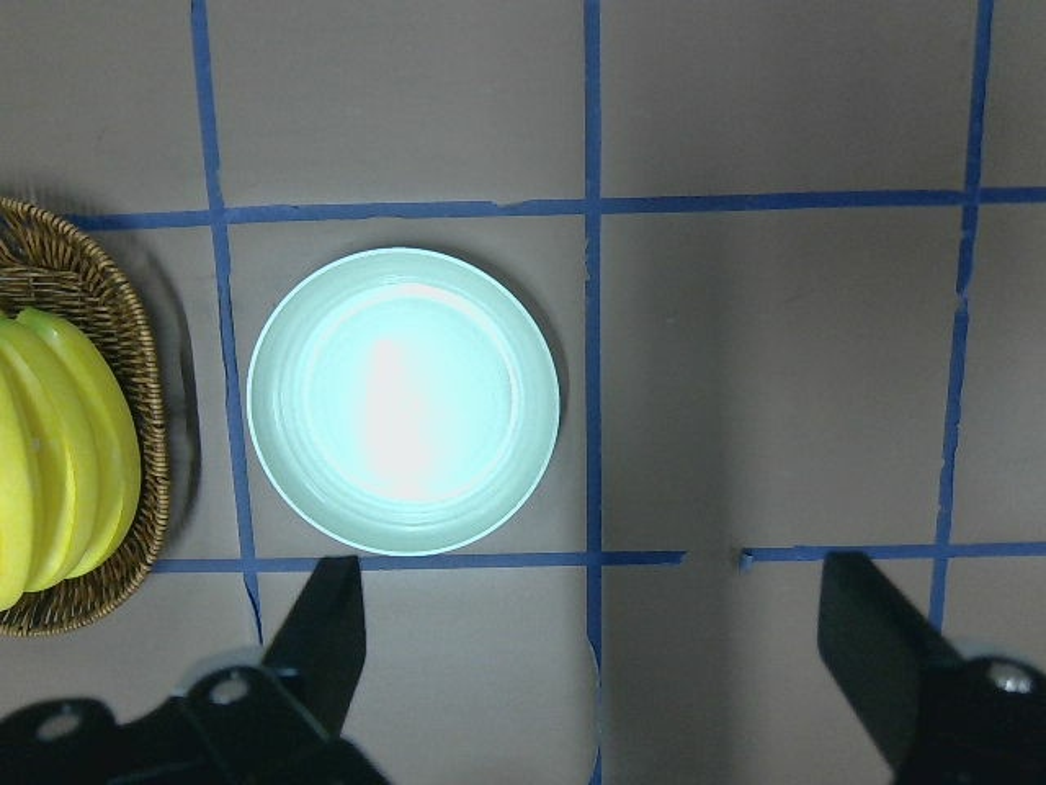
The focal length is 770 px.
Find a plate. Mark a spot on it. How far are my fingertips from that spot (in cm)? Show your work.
Where the fingertips would meet: pixel (590, 575), depth ≈ 15.9 cm
Plate: pixel (404, 388), depth ≈ 49.7 cm
Forward = object depth - fingertip depth = 49.7 - 15.9 = 33.8 cm
Right of the fingertips ≈ -9.7 cm
Down from the fingertips ≈ -3.9 cm
Straight-line distance = sqrt(forward^2 + right^2 + down^2) = sqrt(33.8^2 + (-9.7)^2 + (-3.9)^2) = 35.4 cm
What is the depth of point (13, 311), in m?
0.491
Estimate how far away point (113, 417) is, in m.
0.466
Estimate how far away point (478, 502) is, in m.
0.506
